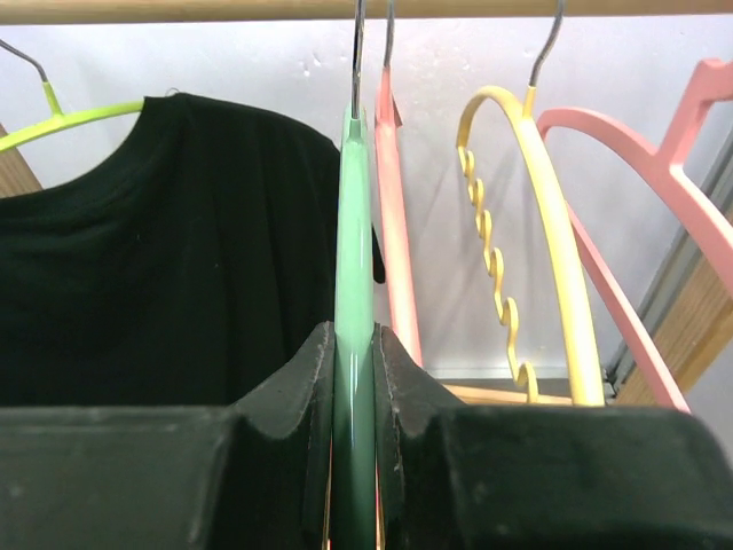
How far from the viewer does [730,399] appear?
50.8 centimetres

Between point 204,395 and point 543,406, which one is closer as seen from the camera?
point 543,406

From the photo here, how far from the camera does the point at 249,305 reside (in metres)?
0.410

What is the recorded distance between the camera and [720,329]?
0.294 metres

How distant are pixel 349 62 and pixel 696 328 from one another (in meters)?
0.373

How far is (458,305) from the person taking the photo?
2.131 ft

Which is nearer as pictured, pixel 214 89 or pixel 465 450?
pixel 465 450

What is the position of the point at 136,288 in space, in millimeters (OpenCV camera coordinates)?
(-169, 6, 338)

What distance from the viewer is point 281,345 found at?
0.446 meters

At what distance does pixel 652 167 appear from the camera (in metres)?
0.249

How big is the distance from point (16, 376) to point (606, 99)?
1.857ft

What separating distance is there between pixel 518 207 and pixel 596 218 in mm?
99

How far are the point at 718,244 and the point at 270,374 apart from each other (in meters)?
0.371

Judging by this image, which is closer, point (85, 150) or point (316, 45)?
point (316, 45)

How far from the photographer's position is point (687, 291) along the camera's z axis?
32.4 cm

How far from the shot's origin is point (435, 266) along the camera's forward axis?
604 millimetres

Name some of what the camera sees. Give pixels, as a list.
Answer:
- wavy-edged yellow hanger (550, 230)
- mint hanger (353, 288)
- wooden rod (230, 10)
- pink hanger (395, 230)

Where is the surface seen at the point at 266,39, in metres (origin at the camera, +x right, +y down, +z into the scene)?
(-0.091, -0.232, 0.431)
